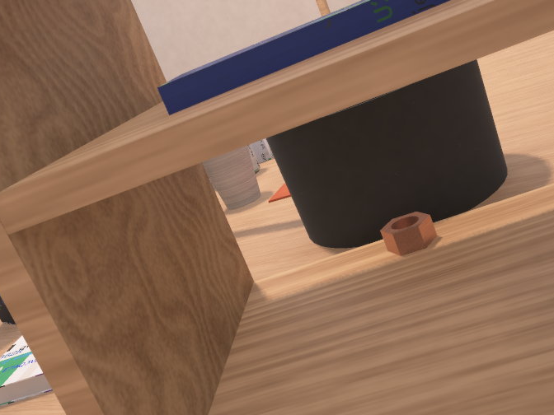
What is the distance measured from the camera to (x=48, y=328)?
253mm

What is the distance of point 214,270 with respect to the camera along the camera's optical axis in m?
0.444

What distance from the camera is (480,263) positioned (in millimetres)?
399

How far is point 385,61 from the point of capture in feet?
0.685

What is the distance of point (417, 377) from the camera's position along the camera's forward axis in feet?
1.027

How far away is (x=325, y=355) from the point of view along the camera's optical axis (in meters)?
0.368

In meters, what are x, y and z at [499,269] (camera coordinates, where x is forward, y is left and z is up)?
(0.382, -0.131, -0.037)

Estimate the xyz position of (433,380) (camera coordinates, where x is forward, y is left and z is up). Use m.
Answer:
(0.306, -0.074, -0.081)

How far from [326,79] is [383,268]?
25.6cm

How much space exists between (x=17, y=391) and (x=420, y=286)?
0.334 m

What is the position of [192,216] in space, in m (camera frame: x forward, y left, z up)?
(0.438, 0.057, -0.006)

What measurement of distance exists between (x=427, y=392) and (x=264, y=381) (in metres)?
0.103

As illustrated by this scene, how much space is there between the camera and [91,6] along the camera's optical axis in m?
0.392

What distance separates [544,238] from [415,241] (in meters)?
0.087

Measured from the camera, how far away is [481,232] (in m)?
0.441

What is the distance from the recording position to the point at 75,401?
26.2 centimetres

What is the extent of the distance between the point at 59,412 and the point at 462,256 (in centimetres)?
30.3

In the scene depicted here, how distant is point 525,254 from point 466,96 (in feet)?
0.584
